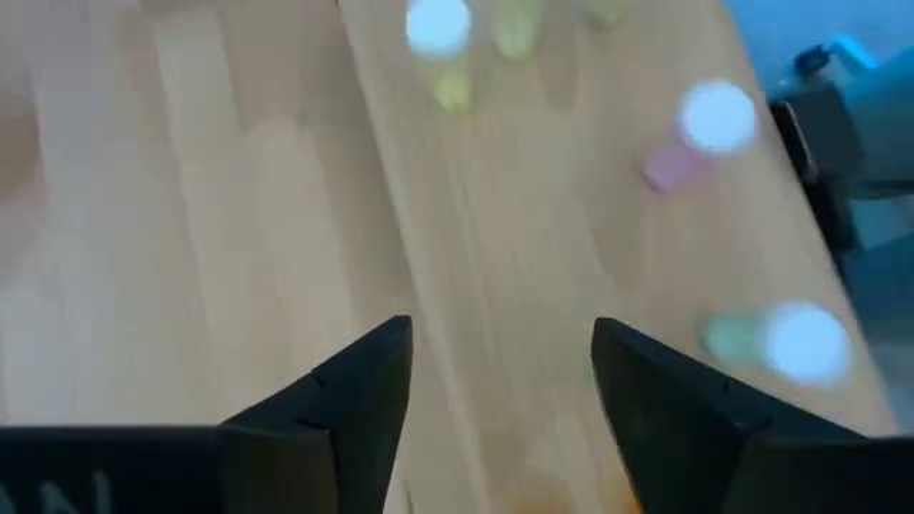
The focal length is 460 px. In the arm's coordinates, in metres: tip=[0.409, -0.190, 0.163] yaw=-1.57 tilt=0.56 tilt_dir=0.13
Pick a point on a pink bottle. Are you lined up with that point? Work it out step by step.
Pink bottle: at (716, 122)
Spot straight below the gripper: (503, 350)
Error right in the image ≈ 0.080 m
Error up in the image ≈ 0.082 m
Image right, in the arm's axes = (cos(yaw), sin(yaw)) = (cos(-1.57), sin(-1.57)) = (0.001, -1.000)
Image up, in the arm's axes = (-sin(yaw), cos(yaw)) = (1.000, 0.001)
Move = error right × image right + error up × image up = 0.080 × (0.001, -1.000) + 0.082 × (1.000, 0.001) = (0.082, -0.080) m
Target = tip + move = (0.409, -0.190) + (0.082, -0.080) = (0.491, -0.270) m
Length of the move = √(0.082² + (-0.080)²) = 0.115 m
Lined up (within 0.02 m)? 0.115 ≥ 0.02, so no
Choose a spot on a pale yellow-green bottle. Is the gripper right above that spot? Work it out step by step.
Pale yellow-green bottle: at (509, 43)
Spot straight below the gripper: (503, 350)
Error right in the image ≈ 0.006 m
Error up in the image ≈ 0.153 m
Image right, in the arm's axes = (cos(yaw), sin(yaw)) = (cos(-1.57), sin(-1.57)) = (0.001, -1.000)
Image up, in the arm's axes = (-sin(yaw), cos(yaw)) = (1.000, 0.001)
Move = error right × image right + error up × image up = 0.006 × (0.001, -1.000) + 0.153 × (1.000, 0.001) = (0.153, -0.006) m
Target = tip + move = (0.409, -0.190) + (0.153, -0.006) = (0.562, -0.196) m
Length of the move = √(0.153² + (-0.006)²) = 0.153 m
Lined up (within 0.02 m)? 0.153 ≥ 0.02, so no
